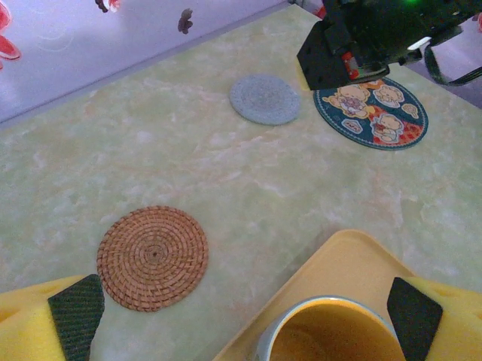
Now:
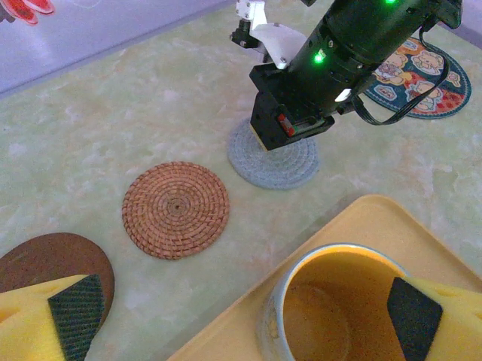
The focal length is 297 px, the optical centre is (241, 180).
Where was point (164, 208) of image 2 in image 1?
[141, 257]
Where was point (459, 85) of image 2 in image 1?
[417, 116]
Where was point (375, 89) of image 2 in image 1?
[342, 123]
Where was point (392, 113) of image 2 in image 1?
[360, 146]
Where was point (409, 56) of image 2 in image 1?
[371, 90]
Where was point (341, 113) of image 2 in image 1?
moved
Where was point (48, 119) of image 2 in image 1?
[14, 166]
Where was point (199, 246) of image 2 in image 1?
[179, 294]
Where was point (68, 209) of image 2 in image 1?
[38, 264]
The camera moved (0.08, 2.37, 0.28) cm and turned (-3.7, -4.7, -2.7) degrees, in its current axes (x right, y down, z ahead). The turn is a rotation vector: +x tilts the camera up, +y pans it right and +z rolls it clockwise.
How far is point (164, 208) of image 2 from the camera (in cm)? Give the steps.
Same point in image 1: (141, 257)
Lens distortion: small
With the camera's turn undone = (141, 257) rotated by (3.7, 4.7, 2.7) degrees = (166, 231)
Disparity in y = 231 - 208 = 23 px
Pixels from centre = 231 - 180 = 51 px
Depth = (focal length · move down - pixels from centre · move ahead) / disparity = (297 · 2.37 - 51 · 0.28) / 23 = (703.89 - 14.28) / 23 = 689.61 / 23 = 30.0 cm
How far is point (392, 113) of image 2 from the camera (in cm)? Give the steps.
Same point in image 1: (360, 146)
Lens distortion: small
With the camera's turn undone = (360, 146) rotated by (3.7, 4.7, 2.7) degrees = (393, 131)
Disparity in y = 131 - 113 = 18 px
Pixels from centre = 131 - 180 = -49 px
Depth = (focal length · move down - pixels from centre · move ahead) / disparity = (297 · 2.37 - (-49) · 0.28) / 18 = (703.89 - (-13.72)) / 18 = 717.61 / 18 = 39.9 cm
